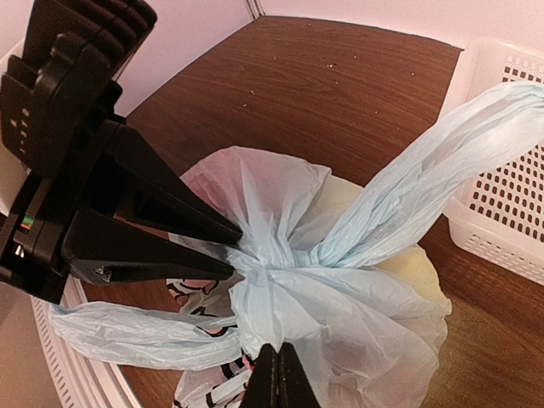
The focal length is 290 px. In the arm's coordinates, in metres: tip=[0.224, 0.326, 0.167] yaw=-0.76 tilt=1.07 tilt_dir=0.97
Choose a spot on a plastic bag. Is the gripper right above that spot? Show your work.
Plastic bag: pixel (310, 289)
Where the gripper would land: (334, 370)
Offset right in the picture ≈ 0.011 m (measured in the arm's xy plane; from this camera angle, the point appears left of the landing spot)
Offset up in the picture ≈ 0.027 m
Picture right, in the arm's axes = (cos(yaw), sin(yaw)) = (cos(-0.76), sin(-0.76)) = (0.725, -0.689)
Picture up, in the arm's axes = (-sin(yaw), cos(yaw)) = (0.689, 0.725)
Move = offset right × picture right + offset up × picture up = 0.011 × (0.725, -0.689) + 0.027 × (0.689, 0.725) = (0.027, 0.012) m
Goal = tip + move = (0.224, 0.326) + (0.027, 0.012) = (0.251, 0.338) m
Length of the move = √(0.027² + 0.012²) = 0.030 m
Lined up (within 0.02 m)? 0.030 ≥ 0.02, so no
